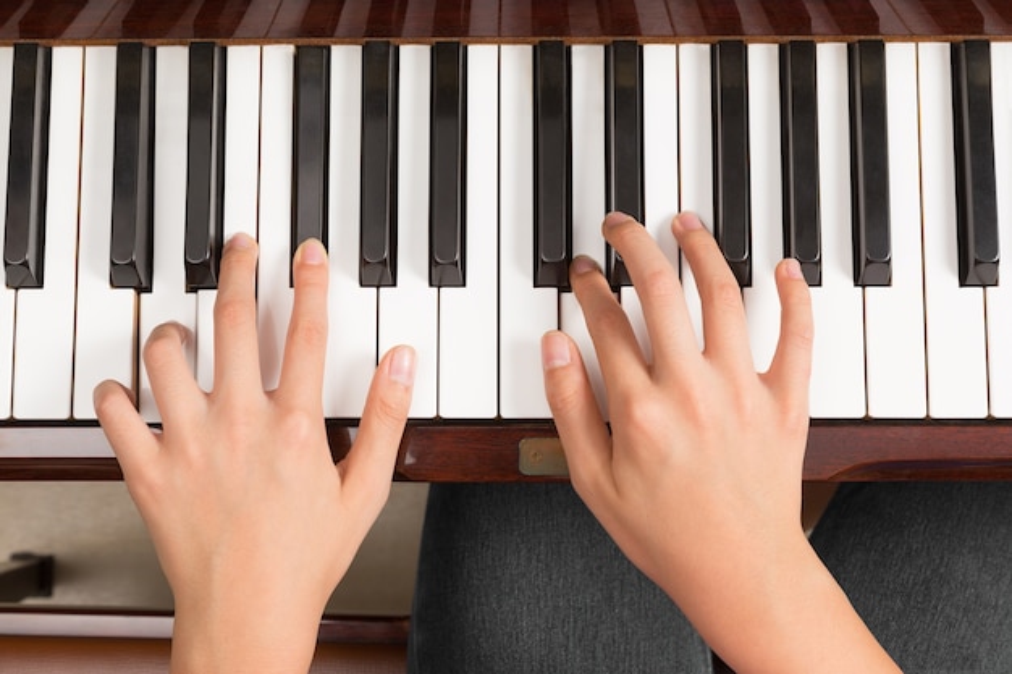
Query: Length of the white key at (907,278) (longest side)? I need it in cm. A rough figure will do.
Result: 15
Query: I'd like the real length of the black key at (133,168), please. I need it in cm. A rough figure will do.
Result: 10
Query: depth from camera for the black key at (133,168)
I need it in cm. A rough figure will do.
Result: 53
